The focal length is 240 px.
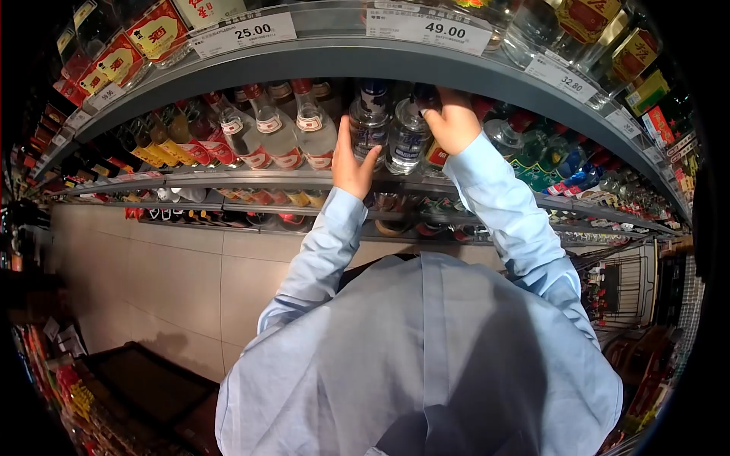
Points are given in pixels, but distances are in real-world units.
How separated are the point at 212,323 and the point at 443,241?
1518 mm

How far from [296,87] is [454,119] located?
205mm

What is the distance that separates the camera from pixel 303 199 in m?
0.761

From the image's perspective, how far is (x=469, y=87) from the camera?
0.216 meters

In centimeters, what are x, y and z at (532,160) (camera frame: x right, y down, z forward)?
(34.8, -12.7, 34.2)

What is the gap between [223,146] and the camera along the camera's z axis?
408mm

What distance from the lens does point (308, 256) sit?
0.357 m

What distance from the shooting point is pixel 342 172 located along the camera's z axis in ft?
1.157

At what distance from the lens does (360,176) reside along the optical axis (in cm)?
35.5

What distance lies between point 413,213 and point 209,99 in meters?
0.717

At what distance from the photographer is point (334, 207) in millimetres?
356

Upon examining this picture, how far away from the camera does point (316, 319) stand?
0.213 m

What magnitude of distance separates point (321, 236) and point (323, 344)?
0.620 feet

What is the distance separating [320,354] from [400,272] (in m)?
0.123

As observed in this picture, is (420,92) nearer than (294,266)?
Yes

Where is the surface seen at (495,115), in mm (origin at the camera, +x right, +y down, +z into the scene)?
(266, -204, 339)

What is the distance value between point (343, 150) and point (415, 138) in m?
0.117

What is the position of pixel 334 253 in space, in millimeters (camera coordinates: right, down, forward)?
(-28, 42, 361)

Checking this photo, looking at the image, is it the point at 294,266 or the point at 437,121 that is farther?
the point at 294,266

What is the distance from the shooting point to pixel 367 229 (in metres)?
1.244
